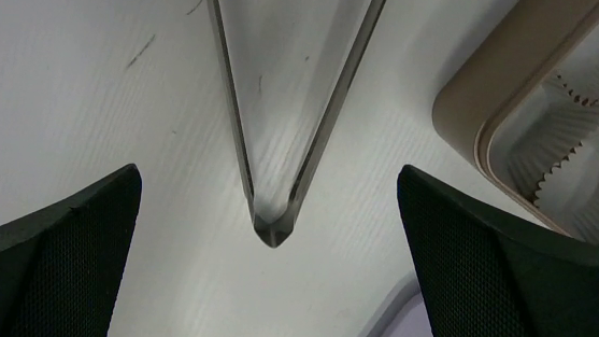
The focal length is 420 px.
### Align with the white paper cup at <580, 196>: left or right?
right

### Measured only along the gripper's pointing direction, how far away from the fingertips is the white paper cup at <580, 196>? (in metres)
about 0.046 metres

